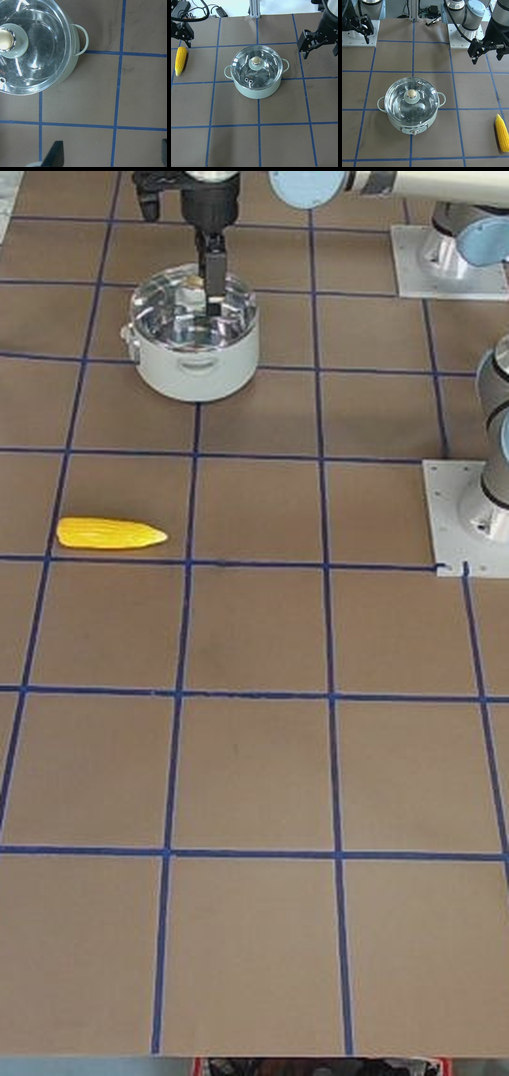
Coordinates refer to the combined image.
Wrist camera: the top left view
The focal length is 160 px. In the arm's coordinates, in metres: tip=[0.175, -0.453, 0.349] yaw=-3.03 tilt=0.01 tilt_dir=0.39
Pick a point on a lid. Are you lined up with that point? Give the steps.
Lid: pixel (39, 52)
Going straight down, the gripper lands at: (104, 91)
Offset right in the picture ≈ -0.157 m
Offset up in the picture ≈ 0.114 m
Picture right, in the arm's axes = (cos(yaw), sin(yaw)) = (cos(-3.03), sin(-3.03)) = (-0.994, -0.111)
Picture up, in the arm's axes = (-sin(yaw), cos(yaw)) = (0.111, -0.994)
Move = offset right × picture right + offset up × picture up = -0.157 × (-0.994, -0.111) + 0.114 × (0.111, -0.994) = (0.169, -0.096) m
Goal = tip + move = (0.175, -0.453) + (0.169, -0.096) = (0.344, -0.549) m
Length of the move = √(0.169² + (-0.096)²) = 0.194 m
Lined up (within 0.02 m)? 0.194 ≥ 0.02, so no
